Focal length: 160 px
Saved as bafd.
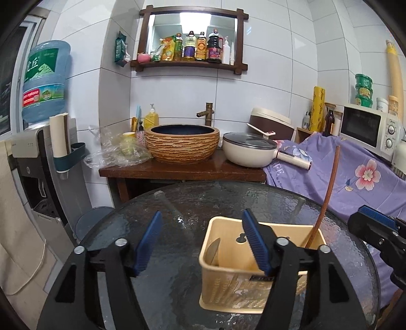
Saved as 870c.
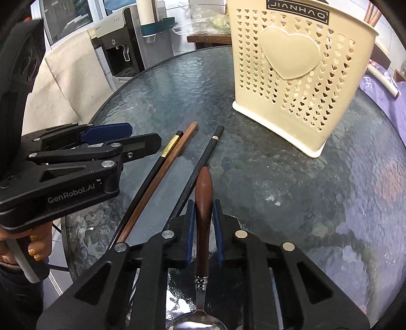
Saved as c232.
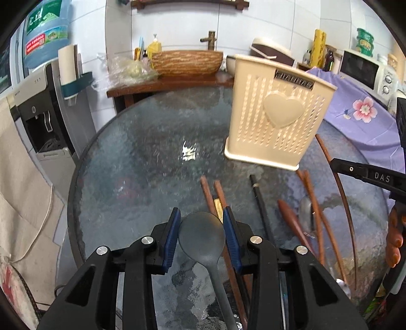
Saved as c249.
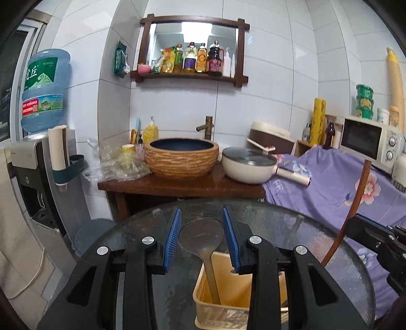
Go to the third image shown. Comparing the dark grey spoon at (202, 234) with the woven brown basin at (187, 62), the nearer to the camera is the dark grey spoon.
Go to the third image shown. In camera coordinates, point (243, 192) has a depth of 20.3 cm.
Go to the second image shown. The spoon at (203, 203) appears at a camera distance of 11.9 cm.
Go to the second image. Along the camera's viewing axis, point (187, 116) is 20.4 cm out.
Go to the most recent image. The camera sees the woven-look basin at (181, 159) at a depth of 64.0 cm.
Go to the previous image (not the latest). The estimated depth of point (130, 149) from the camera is 26.0 cm.
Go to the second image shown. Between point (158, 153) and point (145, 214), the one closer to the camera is point (145, 214).
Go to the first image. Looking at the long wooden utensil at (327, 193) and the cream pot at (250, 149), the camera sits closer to the long wooden utensil.
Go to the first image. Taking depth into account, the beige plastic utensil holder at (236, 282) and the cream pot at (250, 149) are 59.7 cm apart.
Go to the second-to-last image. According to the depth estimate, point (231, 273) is 12.6 cm from the camera.
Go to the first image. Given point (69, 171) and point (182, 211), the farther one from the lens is point (69, 171).
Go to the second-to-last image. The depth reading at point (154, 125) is 32.2 cm.
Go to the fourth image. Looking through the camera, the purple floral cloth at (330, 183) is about 63.7 cm away.
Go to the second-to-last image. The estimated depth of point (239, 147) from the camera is 23.3 cm.
